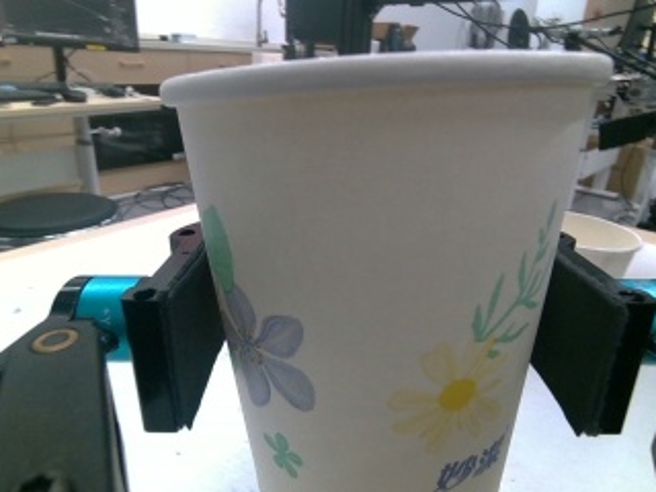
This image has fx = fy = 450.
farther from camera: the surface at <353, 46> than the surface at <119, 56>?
no

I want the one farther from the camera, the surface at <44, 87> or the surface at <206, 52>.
the surface at <206, 52>

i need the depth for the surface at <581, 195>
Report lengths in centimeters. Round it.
around 302 centimeters

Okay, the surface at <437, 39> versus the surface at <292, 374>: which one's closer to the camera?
the surface at <292, 374>

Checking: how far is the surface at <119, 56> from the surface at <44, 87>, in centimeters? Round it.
around 103 centimeters

